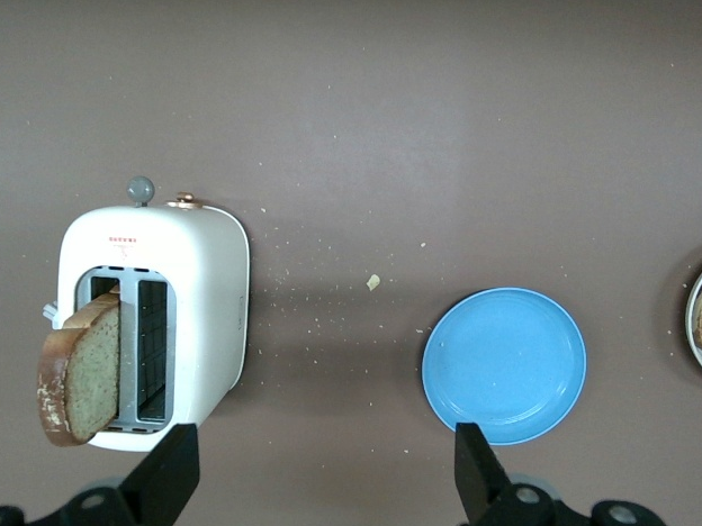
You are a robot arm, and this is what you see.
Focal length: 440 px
What distance is there between the surface at x=649, y=65 and the surface at x=230, y=486 (inches)? A rough figure will do. Digits only.
29
How much distance separates the camera from the surface at x=516, y=66 (inches)? A rough figure will do. Digits only.
20
How far away does the surface at x=178, y=43 sit from the point where this was shot (inches)? A rough figure will do. Digits only.
20
How far from the camera would you say the surface at x=649, y=65 is (inches)? A rough figure will do. Digits only.
20
